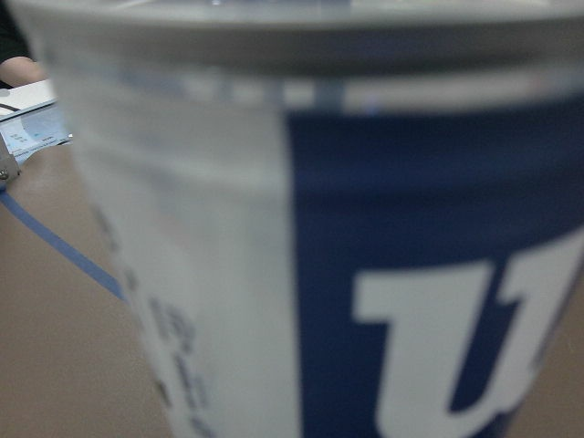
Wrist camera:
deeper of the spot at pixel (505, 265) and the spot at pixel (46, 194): the spot at pixel (46, 194)
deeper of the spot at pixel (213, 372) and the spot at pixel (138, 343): the spot at pixel (138, 343)
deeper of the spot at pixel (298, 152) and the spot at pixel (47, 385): the spot at pixel (47, 385)
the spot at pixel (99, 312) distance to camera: 29.4 cm
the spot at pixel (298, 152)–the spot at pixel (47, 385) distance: 21.4 cm
